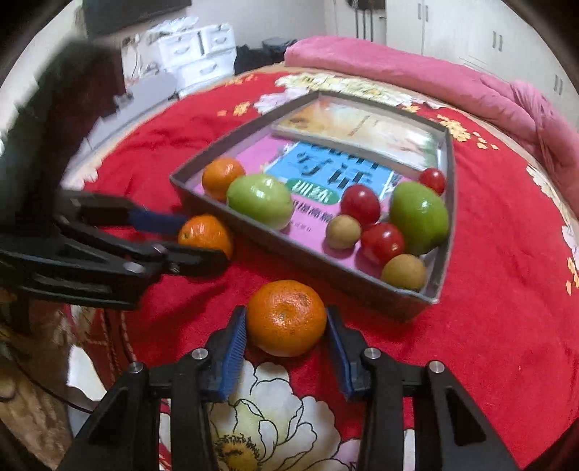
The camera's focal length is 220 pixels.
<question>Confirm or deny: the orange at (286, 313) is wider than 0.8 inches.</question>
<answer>Yes</answer>
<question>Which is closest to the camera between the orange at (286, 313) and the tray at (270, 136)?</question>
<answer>The orange</answer>
